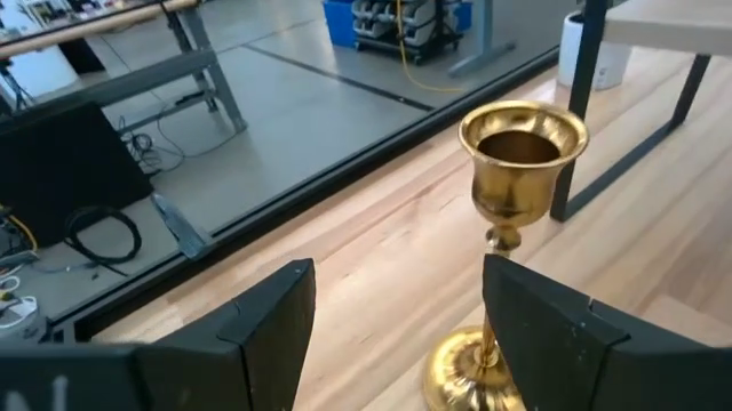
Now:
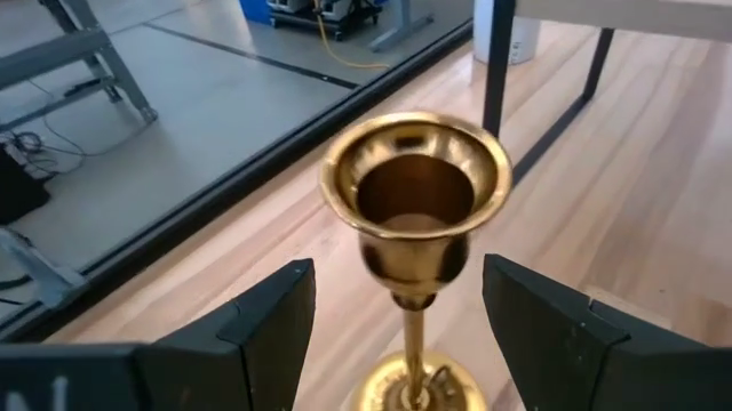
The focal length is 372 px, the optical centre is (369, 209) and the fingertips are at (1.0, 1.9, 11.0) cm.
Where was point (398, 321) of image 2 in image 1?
[471, 302]
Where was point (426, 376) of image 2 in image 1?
[495, 345]
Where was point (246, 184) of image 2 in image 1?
[335, 183]
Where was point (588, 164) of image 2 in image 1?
[671, 185]
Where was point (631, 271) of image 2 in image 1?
[710, 283]
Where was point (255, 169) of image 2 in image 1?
[341, 172]
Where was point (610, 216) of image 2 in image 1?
[690, 234]
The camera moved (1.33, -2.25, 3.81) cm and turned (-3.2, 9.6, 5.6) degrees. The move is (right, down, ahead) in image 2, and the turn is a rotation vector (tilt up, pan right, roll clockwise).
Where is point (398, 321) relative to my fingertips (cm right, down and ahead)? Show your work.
Match in image 1: (471, 302)
Lens distortion: small
With the camera's turn undone = (471, 302) rotated by (3.2, -9.6, -5.6) degrees = (413, 271)
Parallax in y = 271 - 321 = -50 px
Pixels from centre = 271 - 209 = 62 px
Depth = (focal length * move down - pixels from centre * move ahead) / parallax = (372 * (-2.25) - 62 * 3.81) / (-50) = (-837 - 236.22) / (-50) = -1073.22 / (-50) = 21.5 cm
Right of the camera = (x - centre x) * depth / focal length = (398 - 369) * 21.5 / 372 = 1.7 cm
Down from the camera = (y - centre y) * depth / focal length = (321 - 209) * 21.5 / 372 = 6.5 cm
From the fingertips = (right, down, depth) - fingertips = (1.7, 6.5, 21.5) - (1.0, 1.9, 11.0) = (0.7, 4.6, 10.5) cm
Is that point where the fingertips would close? no
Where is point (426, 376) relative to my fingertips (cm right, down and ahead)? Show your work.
Match in image 1: (495, 345)
Lens distortion: small
With the camera's turn undone = (495, 345) rotated by (3.2, -9.6, -5.6) degrees = (438, 308)
Parallax in y = 308 - 376 = -68 px
Pixels from centre = 308 - 209 = 99 px
Depth = (focal length * move down - pixels from centre * move ahead) / parallax = (372 * (-2.25) - 99 * 3.81) / (-68) = (-837 - 377.19) / (-68) = -1214.19 / (-68) = 17.9 cm
Right of the camera = (x - centre x) * depth / focal length = (426 - 369) * 17.9 / 372 = 2.7 cm
Down from the camera = (y - centre y) * depth / focal length = (376 - 209) * 17.9 / 372 = 8.0 cm
From the fingertips = (right, down, depth) - fingertips = (2.7, 8.0, 17.9) - (1.0, 1.9, 11.0) = (1.7, 6.1, 6.9) cm
Is that point where the fingertips would close? no
